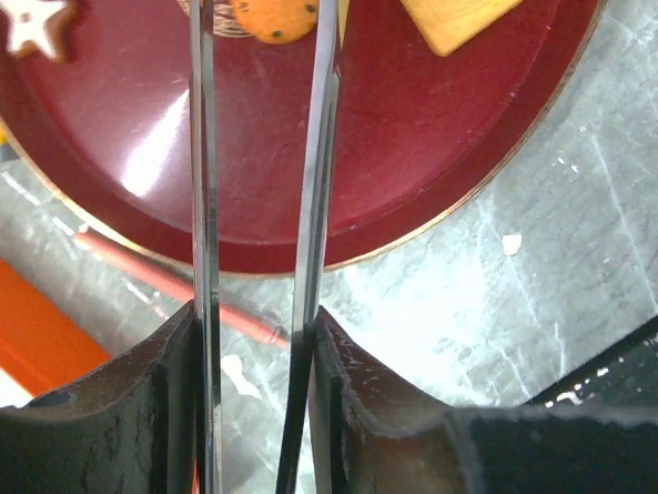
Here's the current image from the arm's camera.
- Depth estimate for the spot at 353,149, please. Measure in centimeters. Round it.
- 24 centimeters
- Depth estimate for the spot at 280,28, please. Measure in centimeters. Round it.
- 22 centimeters
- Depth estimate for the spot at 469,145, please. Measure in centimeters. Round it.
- 23 centimeters
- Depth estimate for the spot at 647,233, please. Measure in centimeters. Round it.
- 23 centimeters
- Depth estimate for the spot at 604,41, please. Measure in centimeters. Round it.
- 21 centimeters
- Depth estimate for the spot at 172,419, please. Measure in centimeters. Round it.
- 9 centimeters
